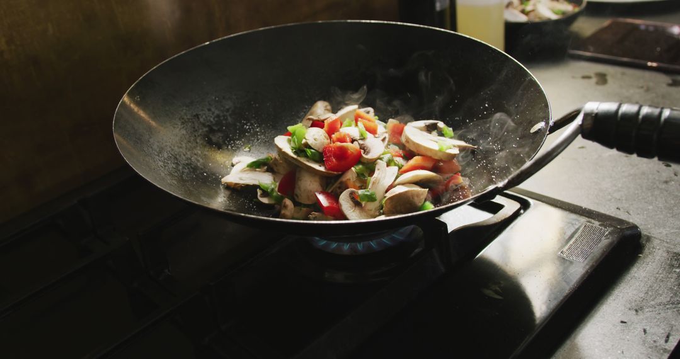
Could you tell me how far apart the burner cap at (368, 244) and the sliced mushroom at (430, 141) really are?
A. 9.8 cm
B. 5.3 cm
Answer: A
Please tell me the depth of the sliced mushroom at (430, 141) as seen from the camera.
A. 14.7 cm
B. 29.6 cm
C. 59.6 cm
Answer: C
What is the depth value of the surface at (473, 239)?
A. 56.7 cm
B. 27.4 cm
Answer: A
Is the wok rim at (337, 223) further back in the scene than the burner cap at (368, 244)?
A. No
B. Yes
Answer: A
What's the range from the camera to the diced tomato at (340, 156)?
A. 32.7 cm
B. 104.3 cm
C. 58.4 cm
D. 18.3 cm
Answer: C
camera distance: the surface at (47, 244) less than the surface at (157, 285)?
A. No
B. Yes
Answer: A
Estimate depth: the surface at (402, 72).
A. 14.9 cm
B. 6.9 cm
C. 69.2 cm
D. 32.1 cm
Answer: C
